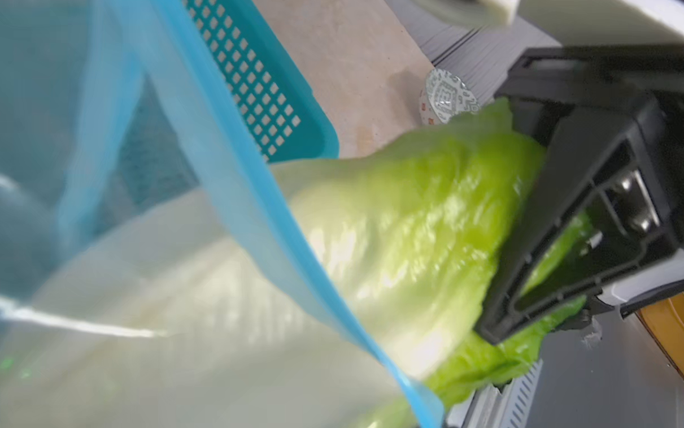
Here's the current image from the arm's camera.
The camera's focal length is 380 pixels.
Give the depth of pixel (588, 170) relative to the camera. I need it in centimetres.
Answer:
The estimated depth of pixel (588, 170) from the camera is 9.8 cm.
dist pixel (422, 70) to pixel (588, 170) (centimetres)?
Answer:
Measured in 3D, the distance from pixel (422, 70) to pixel (588, 170) is 56.1 cm.
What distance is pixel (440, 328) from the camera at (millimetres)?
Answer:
The distance from the camera to pixel (440, 328) is 105 mm.
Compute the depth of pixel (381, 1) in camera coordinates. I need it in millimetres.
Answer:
Looking through the camera, pixel (381, 1) is about 623 mm away.
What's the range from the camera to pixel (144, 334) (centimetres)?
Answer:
Pixel (144, 334) lies at roughly 7.8 cm from the camera.
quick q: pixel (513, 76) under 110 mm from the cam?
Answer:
No.
